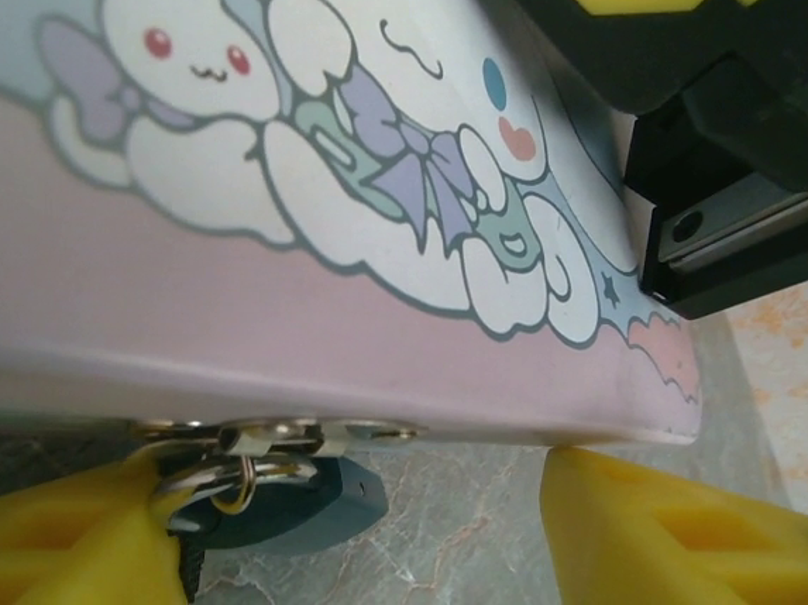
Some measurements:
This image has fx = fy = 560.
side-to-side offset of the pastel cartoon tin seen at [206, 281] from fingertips 11 millimeters left
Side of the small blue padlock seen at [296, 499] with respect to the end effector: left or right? Left
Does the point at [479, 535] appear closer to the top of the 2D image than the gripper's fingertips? No
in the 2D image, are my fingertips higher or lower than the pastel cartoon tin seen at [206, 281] Lower
